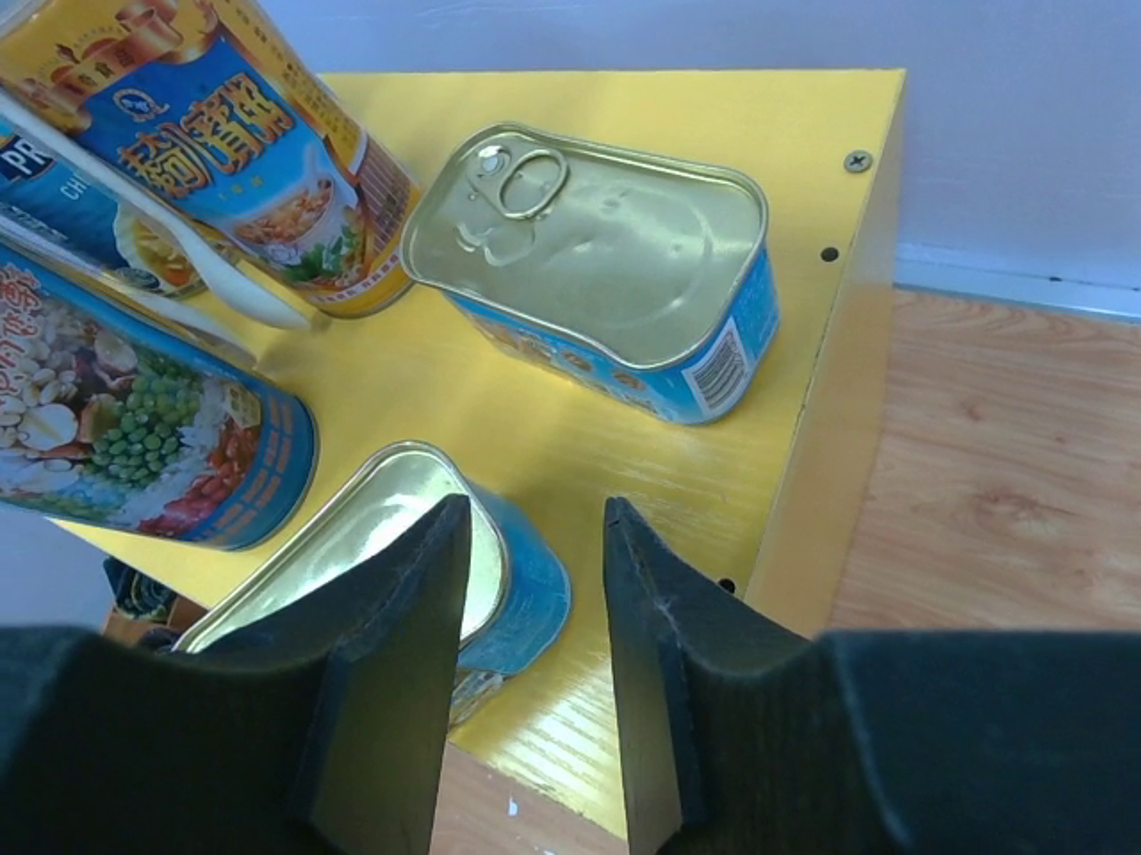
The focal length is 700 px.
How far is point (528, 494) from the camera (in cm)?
21.4
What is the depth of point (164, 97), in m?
0.17
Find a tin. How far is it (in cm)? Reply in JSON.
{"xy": [612, 266], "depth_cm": 17.3}
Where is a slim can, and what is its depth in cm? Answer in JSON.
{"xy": [188, 93], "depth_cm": 17.4}
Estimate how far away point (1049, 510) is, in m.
0.46
